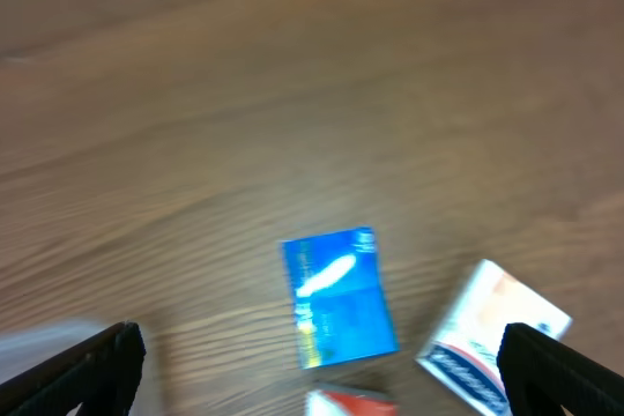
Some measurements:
**sideways offset the blue box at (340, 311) vs gripper
Answer in meters.**
right 0.020

**How far must the jaws travel forward to reach the level of the blue box? Answer in meters. Leave out the unit.**
0.187

